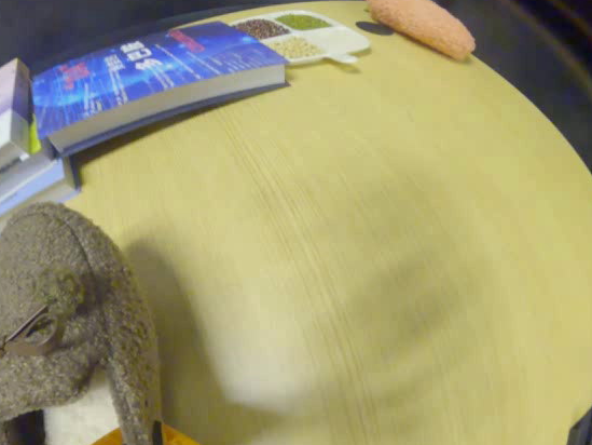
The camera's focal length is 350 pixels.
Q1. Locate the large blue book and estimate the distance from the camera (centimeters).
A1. (150, 75), 33 centimetres

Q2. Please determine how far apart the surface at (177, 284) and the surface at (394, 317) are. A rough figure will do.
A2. 17 centimetres or so.

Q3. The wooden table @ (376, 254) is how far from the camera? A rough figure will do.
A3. That's 28 centimetres.

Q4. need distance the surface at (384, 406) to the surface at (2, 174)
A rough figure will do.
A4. That's roughly 40 centimetres.

